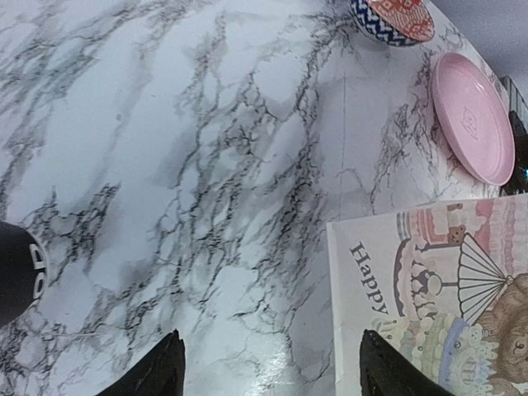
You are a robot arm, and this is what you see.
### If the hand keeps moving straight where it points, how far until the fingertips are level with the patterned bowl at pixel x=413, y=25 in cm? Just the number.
28.2

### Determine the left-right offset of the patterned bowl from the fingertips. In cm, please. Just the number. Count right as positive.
18.3

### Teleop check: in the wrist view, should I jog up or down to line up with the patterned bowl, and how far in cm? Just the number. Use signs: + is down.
-18.1

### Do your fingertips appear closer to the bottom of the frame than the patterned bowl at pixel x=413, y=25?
yes

